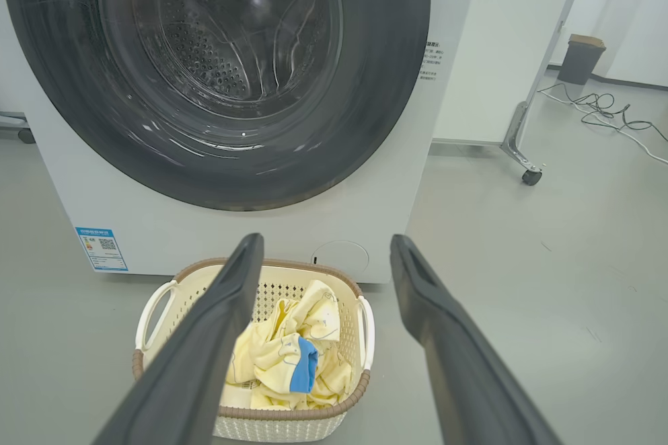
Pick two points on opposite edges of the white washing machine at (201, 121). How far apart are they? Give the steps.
Actual size: about 57.3 cm
Opposite edges: (28, 121), (434, 121)
Apparent size = 434 - 28 = 406 px
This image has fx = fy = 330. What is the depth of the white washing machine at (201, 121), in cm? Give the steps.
Distance = focal length * actual size / apparent size = 330 * 57.3 / 406 = 46.6 cm
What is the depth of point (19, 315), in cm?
56.6
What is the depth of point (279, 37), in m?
0.436
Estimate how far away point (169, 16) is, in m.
0.426
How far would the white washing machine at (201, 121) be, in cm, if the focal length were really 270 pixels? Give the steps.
Distance = focal length * actual size / apparent size = 270 * 57.3 / 406 = 38.1 cm
